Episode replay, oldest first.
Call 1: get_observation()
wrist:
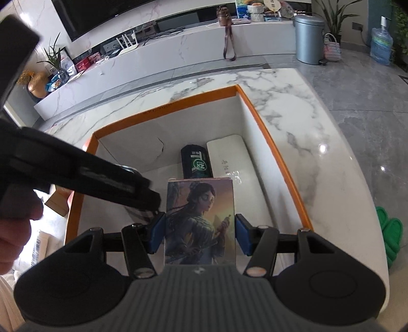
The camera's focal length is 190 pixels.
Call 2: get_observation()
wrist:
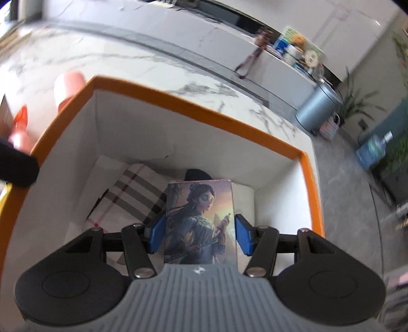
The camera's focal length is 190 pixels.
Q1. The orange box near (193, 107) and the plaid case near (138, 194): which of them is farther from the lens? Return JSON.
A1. {"value": "plaid case"}

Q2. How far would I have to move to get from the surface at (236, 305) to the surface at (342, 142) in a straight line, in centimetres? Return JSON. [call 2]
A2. {"value_cm": 230.3}

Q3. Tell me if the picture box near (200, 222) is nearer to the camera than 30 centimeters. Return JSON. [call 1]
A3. {"value": true}

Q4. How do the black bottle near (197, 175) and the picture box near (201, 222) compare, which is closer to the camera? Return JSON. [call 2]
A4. {"value": "picture box"}

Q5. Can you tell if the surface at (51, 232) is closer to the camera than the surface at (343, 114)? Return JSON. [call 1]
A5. {"value": true}

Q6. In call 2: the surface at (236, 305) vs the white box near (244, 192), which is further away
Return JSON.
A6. {"value": "white box near (244, 192)"}

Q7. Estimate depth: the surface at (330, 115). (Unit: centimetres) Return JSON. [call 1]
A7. {"value_cm": 31.4}

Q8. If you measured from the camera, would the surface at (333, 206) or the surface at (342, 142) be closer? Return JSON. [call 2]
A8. {"value": "surface at (333, 206)"}

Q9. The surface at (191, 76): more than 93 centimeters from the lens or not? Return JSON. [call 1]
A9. {"value": true}

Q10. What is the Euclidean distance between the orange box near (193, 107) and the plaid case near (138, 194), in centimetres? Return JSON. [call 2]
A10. {"value_cm": 10.3}

